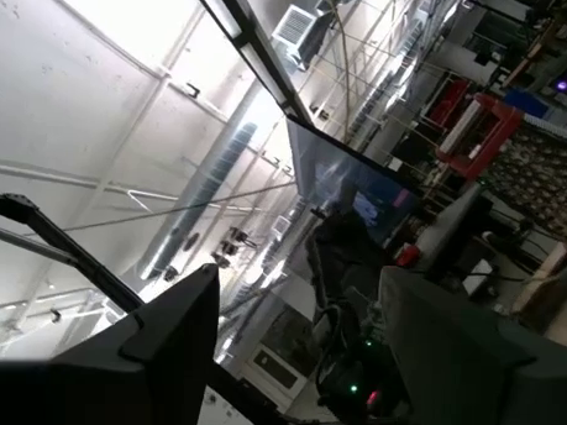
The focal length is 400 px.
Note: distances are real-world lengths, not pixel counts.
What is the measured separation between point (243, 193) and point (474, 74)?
321.1cm

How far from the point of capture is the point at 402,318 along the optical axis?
9.3cm

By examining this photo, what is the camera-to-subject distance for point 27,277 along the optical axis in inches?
124.68

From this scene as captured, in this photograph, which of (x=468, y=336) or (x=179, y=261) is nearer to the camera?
(x=468, y=336)

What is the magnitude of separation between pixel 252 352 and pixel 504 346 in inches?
200.34

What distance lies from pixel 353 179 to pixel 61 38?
6.793 ft

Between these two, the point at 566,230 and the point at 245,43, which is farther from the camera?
the point at 245,43

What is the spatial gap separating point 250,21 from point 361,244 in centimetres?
193.4

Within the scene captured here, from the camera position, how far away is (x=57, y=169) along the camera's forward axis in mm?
2833

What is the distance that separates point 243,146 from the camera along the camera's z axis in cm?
409.3

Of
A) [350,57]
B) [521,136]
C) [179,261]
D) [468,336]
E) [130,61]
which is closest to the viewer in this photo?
[468,336]

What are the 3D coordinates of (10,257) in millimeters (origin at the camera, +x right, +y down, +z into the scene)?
(-2028, 334, 2893)

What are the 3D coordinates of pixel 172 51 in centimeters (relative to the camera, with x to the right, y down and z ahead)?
(-87.2, -126.3, 312.2)

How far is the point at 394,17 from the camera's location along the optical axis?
518.2 centimetres

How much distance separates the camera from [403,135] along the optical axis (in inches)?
208.81

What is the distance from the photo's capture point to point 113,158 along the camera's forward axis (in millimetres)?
3274

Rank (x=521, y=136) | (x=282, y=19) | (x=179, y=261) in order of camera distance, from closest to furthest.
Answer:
(x=521, y=136) < (x=282, y=19) < (x=179, y=261)

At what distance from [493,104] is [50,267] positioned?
365.1 centimetres

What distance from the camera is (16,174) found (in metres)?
2.558

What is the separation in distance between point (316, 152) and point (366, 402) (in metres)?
0.840

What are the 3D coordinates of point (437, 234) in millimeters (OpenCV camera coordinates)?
(491, 69, 1312)

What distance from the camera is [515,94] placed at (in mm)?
4816

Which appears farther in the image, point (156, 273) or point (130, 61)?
point (156, 273)
